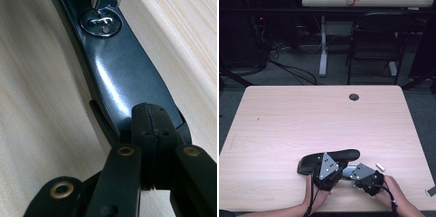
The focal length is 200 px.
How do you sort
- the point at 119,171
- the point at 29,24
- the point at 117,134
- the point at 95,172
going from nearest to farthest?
the point at 119,171
the point at 117,134
the point at 95,172
the point at 29,24

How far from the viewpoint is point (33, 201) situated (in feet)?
0.180

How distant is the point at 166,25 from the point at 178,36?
0.014 meters

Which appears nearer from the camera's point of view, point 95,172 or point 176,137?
point 176,137

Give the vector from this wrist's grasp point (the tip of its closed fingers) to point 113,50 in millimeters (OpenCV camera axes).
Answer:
(-18, -44, 16)

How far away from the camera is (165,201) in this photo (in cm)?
11.5

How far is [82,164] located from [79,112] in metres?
0.031

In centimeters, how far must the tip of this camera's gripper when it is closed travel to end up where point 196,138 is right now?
5.2

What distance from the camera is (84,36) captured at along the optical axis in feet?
0.412

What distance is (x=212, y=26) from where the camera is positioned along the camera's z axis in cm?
18.5

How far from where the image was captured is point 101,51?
12.4 centimetres

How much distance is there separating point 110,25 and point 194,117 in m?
0.088

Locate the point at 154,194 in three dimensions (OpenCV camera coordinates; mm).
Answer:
(28, 52, 116)

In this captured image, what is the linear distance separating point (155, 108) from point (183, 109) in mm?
58

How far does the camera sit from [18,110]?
0.115m

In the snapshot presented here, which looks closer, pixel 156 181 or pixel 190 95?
pixel 156 181

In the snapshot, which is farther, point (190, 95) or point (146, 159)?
point (190, 95)

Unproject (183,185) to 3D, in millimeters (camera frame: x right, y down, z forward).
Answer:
(25, 26, 63)

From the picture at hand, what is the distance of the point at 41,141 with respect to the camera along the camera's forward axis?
0.368 ft

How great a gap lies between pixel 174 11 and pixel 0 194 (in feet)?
0.624

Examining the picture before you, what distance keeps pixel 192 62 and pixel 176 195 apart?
12.5 centimetres

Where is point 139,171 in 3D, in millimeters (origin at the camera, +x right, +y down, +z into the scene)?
(10, 20, 60)

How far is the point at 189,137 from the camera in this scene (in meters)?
0.097

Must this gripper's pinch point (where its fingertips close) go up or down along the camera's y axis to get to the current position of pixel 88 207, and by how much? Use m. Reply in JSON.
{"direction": "down", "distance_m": 0.018}

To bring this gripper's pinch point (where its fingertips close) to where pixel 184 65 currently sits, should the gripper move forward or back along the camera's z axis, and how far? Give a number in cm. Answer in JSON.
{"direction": "forward", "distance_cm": 4.7}

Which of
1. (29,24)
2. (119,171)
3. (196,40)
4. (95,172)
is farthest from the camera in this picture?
(196,40)

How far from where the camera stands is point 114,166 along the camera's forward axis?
0.063m
